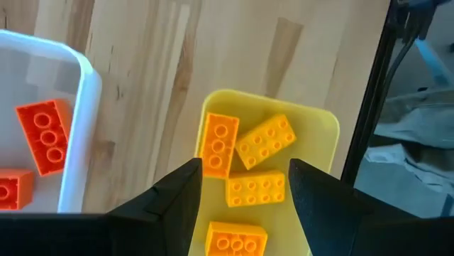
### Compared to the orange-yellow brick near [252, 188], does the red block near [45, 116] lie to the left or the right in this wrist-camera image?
Left.

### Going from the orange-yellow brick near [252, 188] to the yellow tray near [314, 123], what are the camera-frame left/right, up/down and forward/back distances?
6.4 centimeters right, 7.0 centimeters up and 0.7 centimeters back.

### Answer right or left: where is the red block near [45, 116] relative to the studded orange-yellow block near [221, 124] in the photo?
Left.

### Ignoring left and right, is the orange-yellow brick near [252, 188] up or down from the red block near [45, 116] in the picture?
Down.

